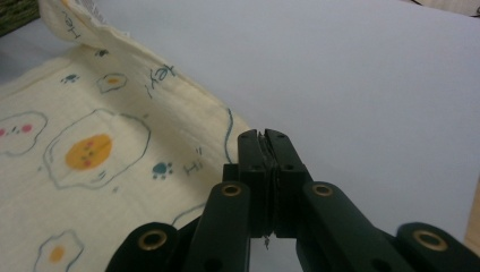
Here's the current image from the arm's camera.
> How wide does the cloth measure?
A. 0.036 m B. 0.020 m
A.
> What's the z-distance of the cloth from the camera?
A. 0.135 m B. 0.201 m
B.
